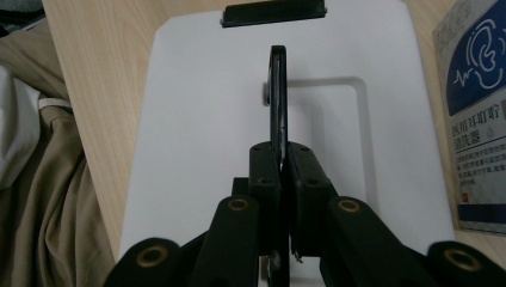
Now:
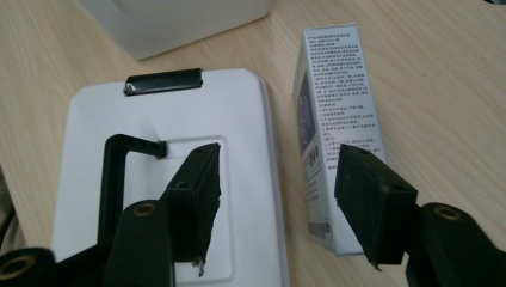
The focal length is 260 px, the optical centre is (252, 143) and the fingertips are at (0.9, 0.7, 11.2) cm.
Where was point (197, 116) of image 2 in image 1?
[320, 53]
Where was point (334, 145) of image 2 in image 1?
out of view
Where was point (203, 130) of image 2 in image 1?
[331, 71]
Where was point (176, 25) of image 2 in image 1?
out of view
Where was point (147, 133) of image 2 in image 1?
[251, 74]
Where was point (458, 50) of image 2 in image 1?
out of view
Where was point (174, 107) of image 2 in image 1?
[289, 41]
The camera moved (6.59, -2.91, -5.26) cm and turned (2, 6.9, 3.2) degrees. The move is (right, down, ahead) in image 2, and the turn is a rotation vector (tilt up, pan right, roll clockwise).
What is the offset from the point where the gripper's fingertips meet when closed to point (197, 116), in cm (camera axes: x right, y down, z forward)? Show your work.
Match in image 1: (320, 53)
Lens distortion: small
Corrected for the turn = (320, 53) rotated by (-2, -6.9, -3.2) degrees = (282, 62)
Shift in x = 282 - 197 = 85 px
Pixels from centre = 282 - 252 = 30 px
Depth = (focal length × move right - pixels from centre × move ahead) / shift = (260 × 6.59 - 30 × (-5.26)) / 85 = (1713.4 - (-157.8)) / 85 = 1871.2 / 85 = 22.0 cm
Right of the camera = (x - centre x) × depth / focal length = (197 - 252) × 22.0 / 260 = -4.7 cm
Down from the camera = (y - centre y) × depth / focal length = (116 - 143) × 22.0 / 260 = -2.3 cm
From the fingertips = (right, down, depth) - fingertips = (-4.7, -2.3, 22.0) - (0.9, 0.7, 11.2) = (-5.6, -3.0, 10.8) cm
Between the fingers? no
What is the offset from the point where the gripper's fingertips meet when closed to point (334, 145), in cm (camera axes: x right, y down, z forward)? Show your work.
Match in image 1: out of view, so can't triangulate
Estimated depth ≈ 14.4 cm
Right of the camera = (x - centre x) × depth / focal length = (334 - 252) × 14.4 / 260 = 4.5 cm
Down from the camera = (y - centre y) × depth / focal length = (145 - 143) × 14.4 / 260 = 0.1 cm
From the fingertips = (right, down, depth) - fingertips = (4.5, 0.1, 14.4) - (0.9, 0.7, 11.2) = (3.6, -0.6, 3.2) cm
Between the fingers? no
